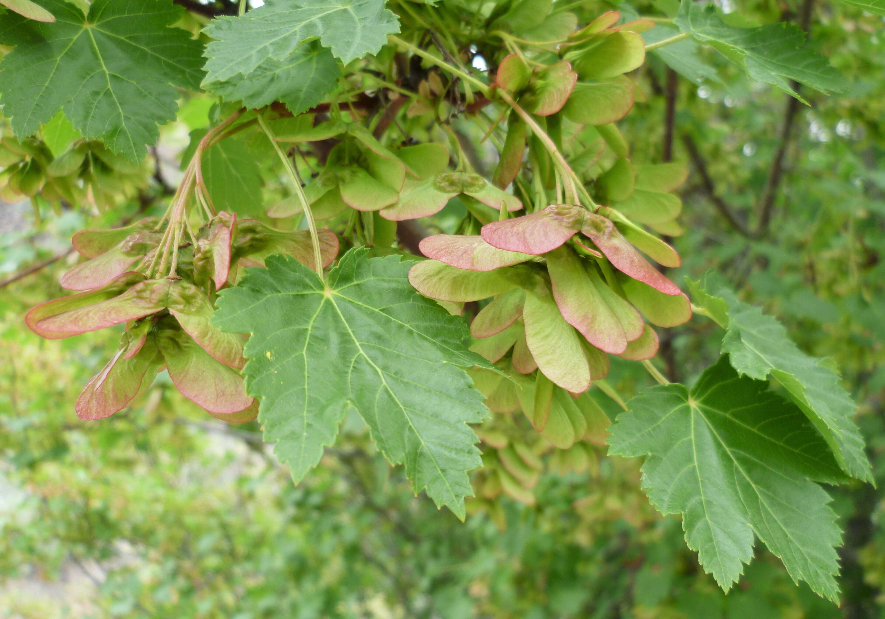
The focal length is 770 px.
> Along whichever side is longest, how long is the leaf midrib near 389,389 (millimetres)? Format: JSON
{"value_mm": 75}
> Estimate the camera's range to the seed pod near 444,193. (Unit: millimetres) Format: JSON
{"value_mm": 251}
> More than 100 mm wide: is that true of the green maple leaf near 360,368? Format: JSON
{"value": false}
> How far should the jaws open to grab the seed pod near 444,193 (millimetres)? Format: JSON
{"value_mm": 11}
